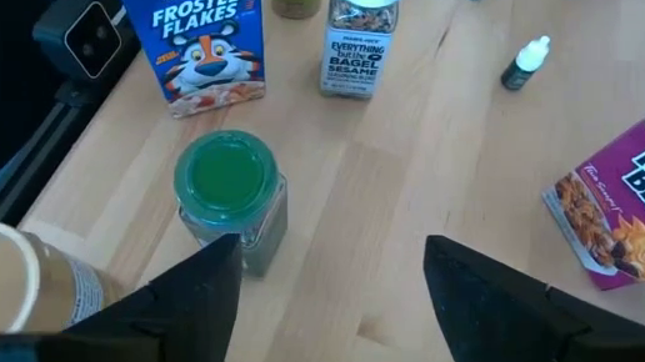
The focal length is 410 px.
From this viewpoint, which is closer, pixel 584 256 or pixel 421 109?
pixel 584 256

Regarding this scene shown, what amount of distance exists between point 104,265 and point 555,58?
15.25 inches

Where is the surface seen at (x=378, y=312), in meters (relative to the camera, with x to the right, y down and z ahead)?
(0.034, 0.083, 0.256)

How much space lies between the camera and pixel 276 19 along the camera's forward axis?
34.9 cm

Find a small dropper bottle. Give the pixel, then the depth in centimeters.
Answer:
(525, 64), 31.2 centimeters

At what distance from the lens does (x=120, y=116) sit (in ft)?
0.980

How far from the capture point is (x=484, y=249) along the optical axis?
0.917 ft

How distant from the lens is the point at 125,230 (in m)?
0.263

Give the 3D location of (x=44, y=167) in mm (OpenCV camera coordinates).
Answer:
(-199, -9, 277)

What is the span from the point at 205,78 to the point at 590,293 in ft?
0.955

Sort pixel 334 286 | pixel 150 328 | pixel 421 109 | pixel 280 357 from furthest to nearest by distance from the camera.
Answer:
1. pixel 421 109
2. pixel 334 286
3. pixel 280 357
4. pixel 150 328

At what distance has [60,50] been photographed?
0.264 metres

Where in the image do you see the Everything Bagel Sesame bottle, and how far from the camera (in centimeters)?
(363,24), 24.7 centimeters

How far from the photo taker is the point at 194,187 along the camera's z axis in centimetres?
16.6

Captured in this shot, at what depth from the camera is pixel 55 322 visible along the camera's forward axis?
155 mm

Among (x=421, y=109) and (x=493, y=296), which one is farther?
(x=421, y=109)

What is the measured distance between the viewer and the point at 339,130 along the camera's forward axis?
1.012ft

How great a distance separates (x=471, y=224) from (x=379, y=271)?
0.075 metres

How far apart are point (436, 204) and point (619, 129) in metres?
0.167
